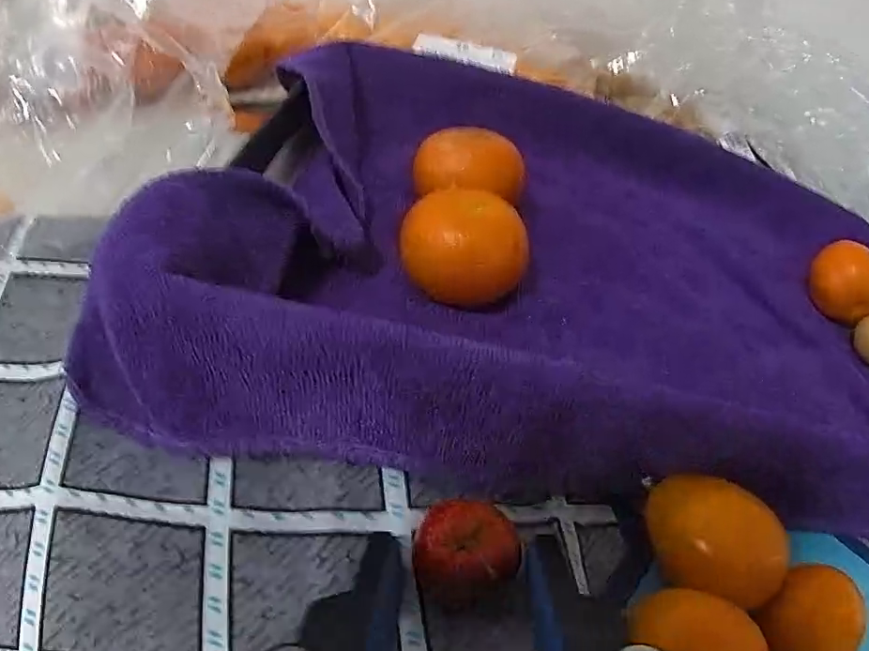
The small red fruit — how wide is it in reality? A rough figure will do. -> about 23 mm
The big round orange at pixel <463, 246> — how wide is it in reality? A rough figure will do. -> about 38 mm
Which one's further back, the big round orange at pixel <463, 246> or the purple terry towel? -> the big round orange
